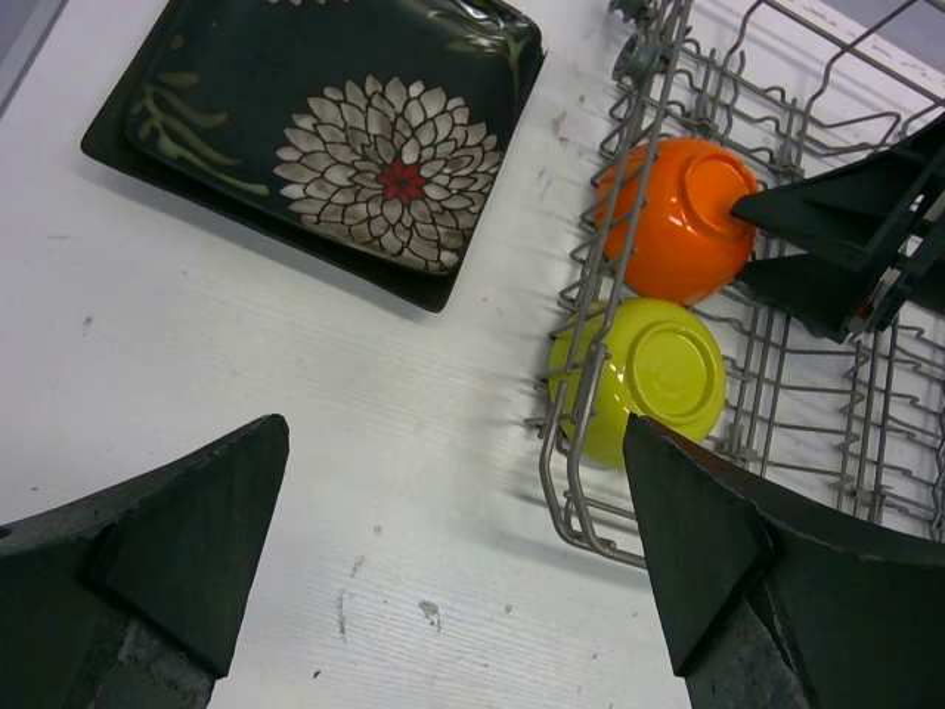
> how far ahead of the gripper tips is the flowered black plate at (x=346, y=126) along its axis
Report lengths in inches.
roughly 9.8 in
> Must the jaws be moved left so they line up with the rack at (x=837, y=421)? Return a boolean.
false
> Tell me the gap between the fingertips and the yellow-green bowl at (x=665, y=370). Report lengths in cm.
roughly 21.4 cm
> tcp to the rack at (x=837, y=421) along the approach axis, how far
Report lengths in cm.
roughly 17.1 cm
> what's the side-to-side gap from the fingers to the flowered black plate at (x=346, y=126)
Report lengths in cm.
left by 7.1 cm
